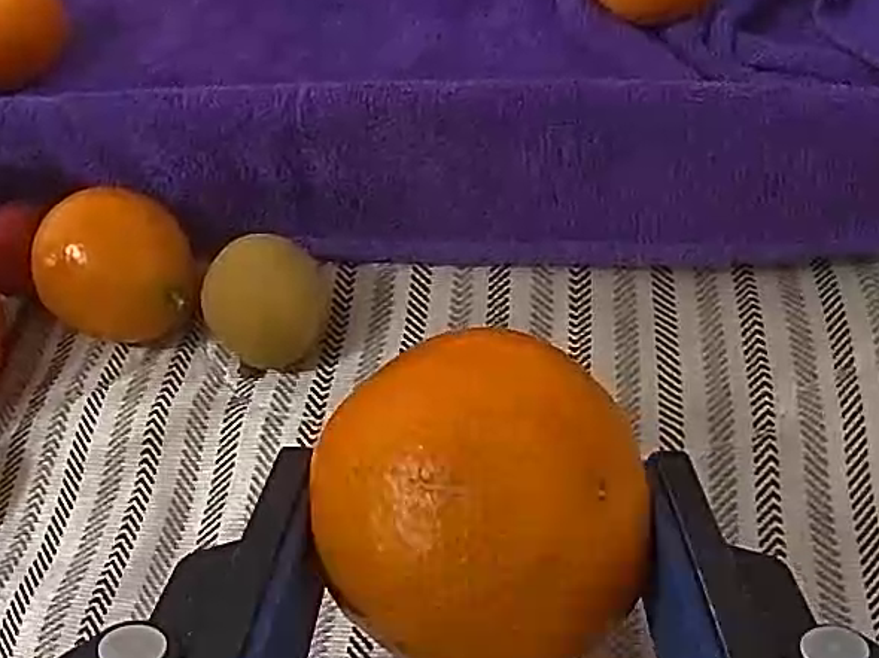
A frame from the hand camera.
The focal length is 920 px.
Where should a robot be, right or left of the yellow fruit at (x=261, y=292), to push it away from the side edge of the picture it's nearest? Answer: Left
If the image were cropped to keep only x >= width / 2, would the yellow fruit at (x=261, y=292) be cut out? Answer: Yes
